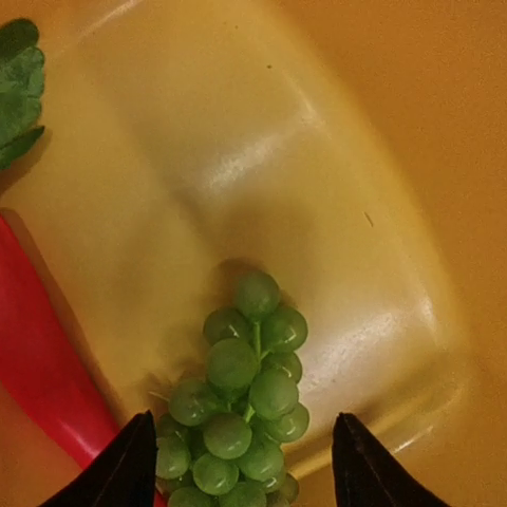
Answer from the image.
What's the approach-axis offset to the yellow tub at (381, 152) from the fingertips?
76mm

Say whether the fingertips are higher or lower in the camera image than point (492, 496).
higher

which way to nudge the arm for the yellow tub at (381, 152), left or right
right

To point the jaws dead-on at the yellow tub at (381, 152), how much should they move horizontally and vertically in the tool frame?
right 55mm; up 64mm

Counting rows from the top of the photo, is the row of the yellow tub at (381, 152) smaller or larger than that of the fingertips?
smaller

